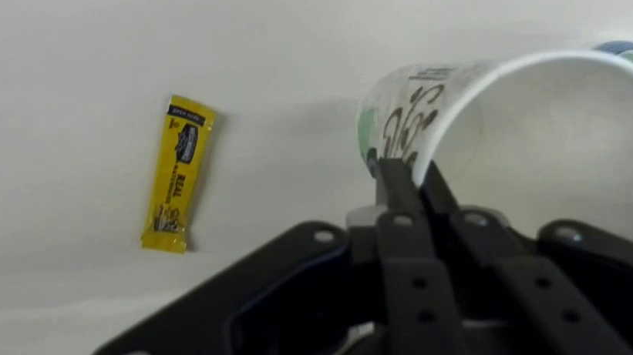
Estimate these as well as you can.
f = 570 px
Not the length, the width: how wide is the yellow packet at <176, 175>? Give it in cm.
2.7
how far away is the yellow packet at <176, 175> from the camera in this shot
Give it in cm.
33.6
